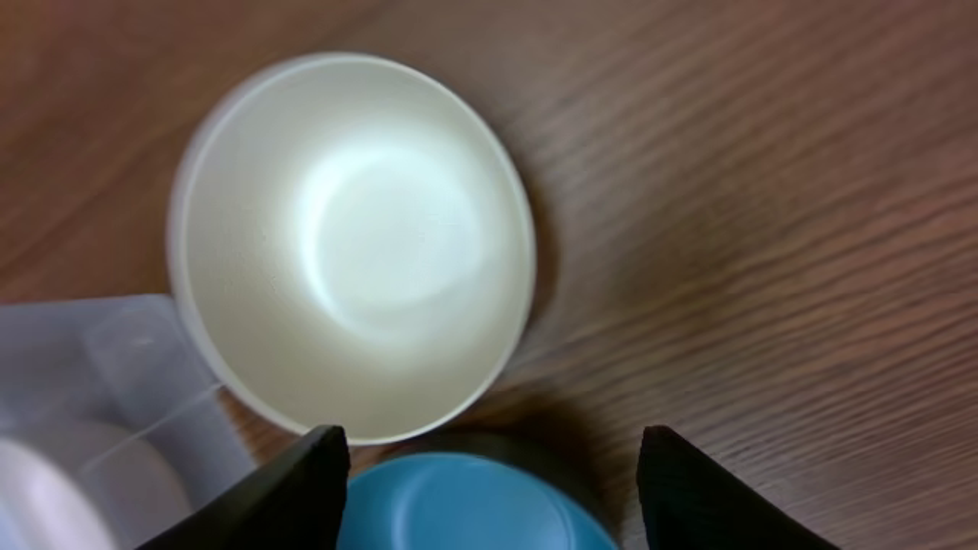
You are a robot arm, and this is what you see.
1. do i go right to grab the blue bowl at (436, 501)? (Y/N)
N.
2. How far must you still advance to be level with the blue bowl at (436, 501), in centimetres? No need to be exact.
Around 13 centimetres to go.
